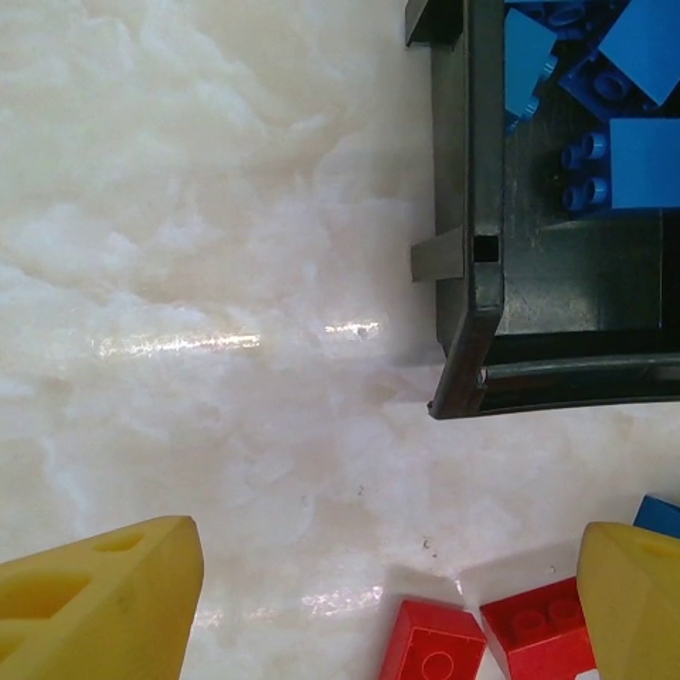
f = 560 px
Q: If a marble started at the blue lego seen at <658, 516> and rolled straight toward the left edge of the photo, would it cross the photo's centre line?
A: yes
Q: To hide the part of the black plastic bin seen at <665, 305>, which half of the photo should you cover, the left or right?
A: right
Q: Hand placement for shoving the blue lego seen at <658, 516> away from the gripper: left or right side of it, from the camera's view?
A: left
Q: Suppose the blue plastic brick seen at <529, 41> stays put and the gripper edges left from the camera's view. Does the gap between them shrink?
A: no
Q: Using top-left origin pixel coordinates, which of the blue plastic brick seen at <529, 41> or the blue lego seen at <658, 516> has the maximum vertical coordinate?
A: the blue lego
Q: Moving the black plastic bin seen at <665, 305> the greatest distance sideways to touch a side border, which border, left or right, would it touch?
A: left
